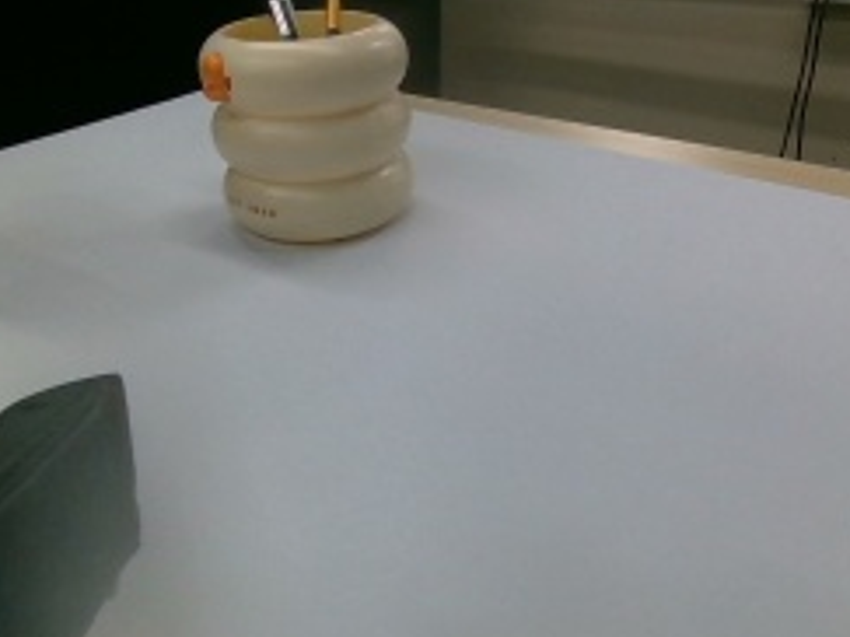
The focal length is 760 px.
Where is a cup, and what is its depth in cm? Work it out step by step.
Position in the image: (313, 113)
Edge pixels: (216, 129), (409, 123)
Size in pixels = √((409 - 216)² + (129 - 123)²) = 193 px
Actual size ≈ 9.4 cm
Distance = focal length × actual size / size in pixels = 760 × 9.4 / 193 = 37.0 cm
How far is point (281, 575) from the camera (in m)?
0.212
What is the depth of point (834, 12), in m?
1.283
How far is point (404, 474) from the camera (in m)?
0.245
